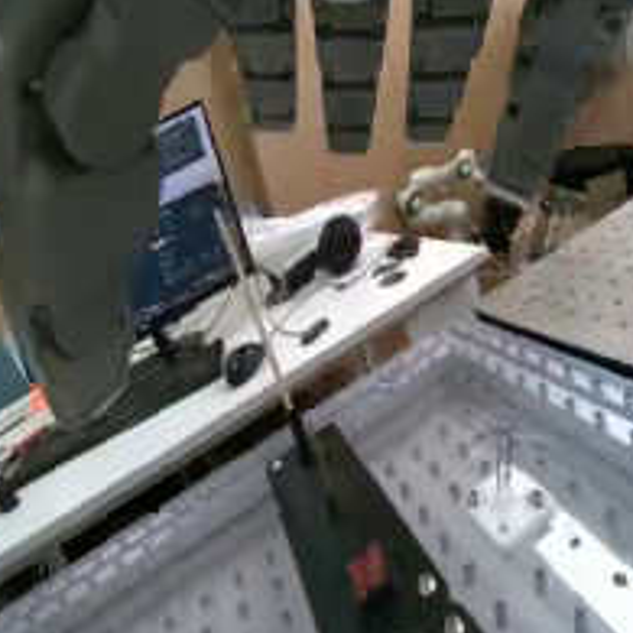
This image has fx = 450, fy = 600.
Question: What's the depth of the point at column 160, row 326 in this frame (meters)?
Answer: ~1.03m

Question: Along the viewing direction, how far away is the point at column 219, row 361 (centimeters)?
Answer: ~87cm

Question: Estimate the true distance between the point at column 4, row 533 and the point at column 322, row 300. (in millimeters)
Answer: ~631mm

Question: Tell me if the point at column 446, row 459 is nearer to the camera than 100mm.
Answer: no

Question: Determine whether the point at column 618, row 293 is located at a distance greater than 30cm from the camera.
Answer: yes

